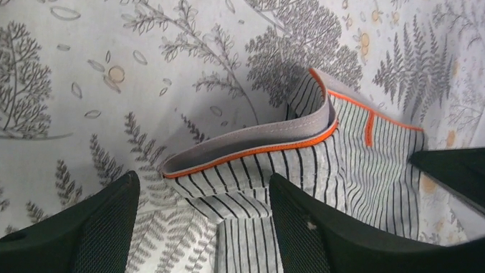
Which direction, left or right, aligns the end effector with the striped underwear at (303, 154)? Right
